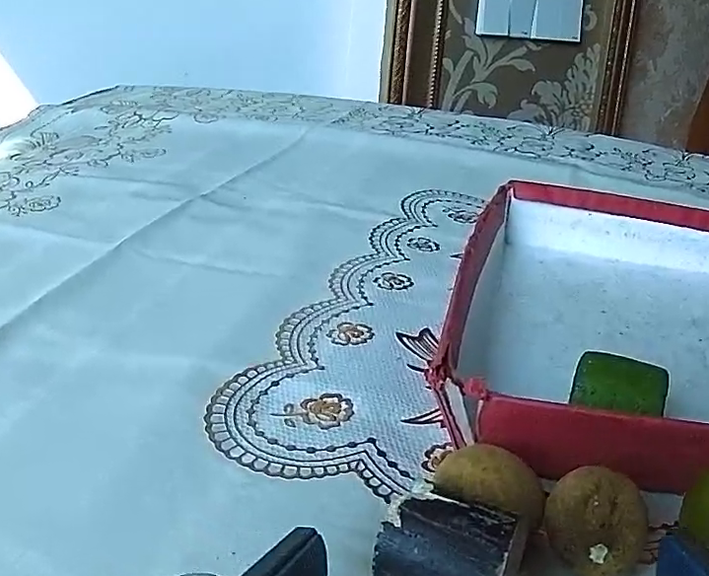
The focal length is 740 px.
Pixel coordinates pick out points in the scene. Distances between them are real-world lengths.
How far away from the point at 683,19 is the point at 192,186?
3.413ft

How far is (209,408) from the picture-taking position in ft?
0.816

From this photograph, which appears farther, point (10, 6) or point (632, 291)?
point (10, 6)

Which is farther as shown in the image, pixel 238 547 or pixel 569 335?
pixel 569 335

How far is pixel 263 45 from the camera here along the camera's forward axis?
894 millimetres

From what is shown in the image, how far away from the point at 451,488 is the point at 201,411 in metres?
0.099

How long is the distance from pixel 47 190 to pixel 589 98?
2.806 feet

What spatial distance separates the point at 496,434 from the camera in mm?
205

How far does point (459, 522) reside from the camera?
15.8 cm

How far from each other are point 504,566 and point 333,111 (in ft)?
1.811

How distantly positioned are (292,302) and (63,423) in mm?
118

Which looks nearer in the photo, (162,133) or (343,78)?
(162,133)

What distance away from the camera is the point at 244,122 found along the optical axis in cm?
60.1

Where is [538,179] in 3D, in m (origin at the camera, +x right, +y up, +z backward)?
(0.126, 0.077, -0.498)

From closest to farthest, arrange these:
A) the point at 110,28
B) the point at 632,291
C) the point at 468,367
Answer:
1. the point at 468,367
2. the point at 632,291
3. the point at 110,28

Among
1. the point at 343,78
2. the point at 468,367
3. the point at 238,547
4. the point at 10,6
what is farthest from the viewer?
the point at 343,78

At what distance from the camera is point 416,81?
93.0 centimetres

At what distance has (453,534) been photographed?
0.156 m

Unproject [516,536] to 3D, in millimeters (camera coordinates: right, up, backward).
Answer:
(36, -56, -157)

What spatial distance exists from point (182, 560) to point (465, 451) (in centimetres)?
8.3

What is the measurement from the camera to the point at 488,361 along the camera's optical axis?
0.904ft

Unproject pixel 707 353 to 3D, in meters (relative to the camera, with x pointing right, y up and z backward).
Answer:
(0.150, -0.027, -0.290)

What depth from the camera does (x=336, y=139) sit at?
558 mm
